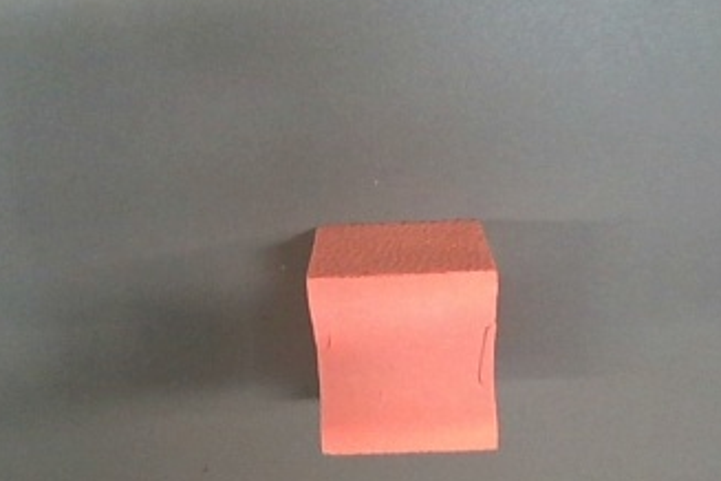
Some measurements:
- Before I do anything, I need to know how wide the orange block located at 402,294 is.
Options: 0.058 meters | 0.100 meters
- 0.058 meters
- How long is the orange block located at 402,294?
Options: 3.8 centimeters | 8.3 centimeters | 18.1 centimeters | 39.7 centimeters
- 8.3 centimeters
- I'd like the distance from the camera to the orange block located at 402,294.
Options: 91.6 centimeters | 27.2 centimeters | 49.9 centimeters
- 27.2 centimeters
